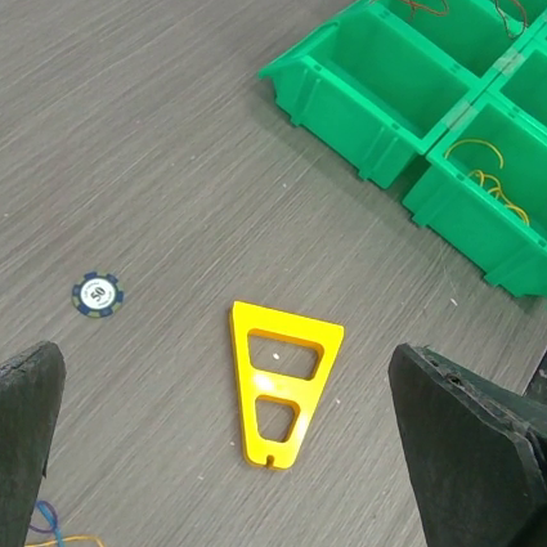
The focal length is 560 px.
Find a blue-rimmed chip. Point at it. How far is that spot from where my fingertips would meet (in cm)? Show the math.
Where the fingertips would meet: pixel (233, 354), depth ≈ 14.9 cm
Blue-rimmed chip: pixel (95, 294), depth ≈ 45.0 cm
Ahead = object depth − fingertip depth = 45.0 − 14.9 = 30.1 cm
Right of the fingertips ≈ -11.8 cm
Down from the fingertips ≈ -1.2 cm
Straight-line distance = √(ahead² + right² + down²) = √(30.1² + (-11.8)² + (-1.2)²) = 32.4 cm
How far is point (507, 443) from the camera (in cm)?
8.7
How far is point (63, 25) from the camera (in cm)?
56.7
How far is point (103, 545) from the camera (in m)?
0.38
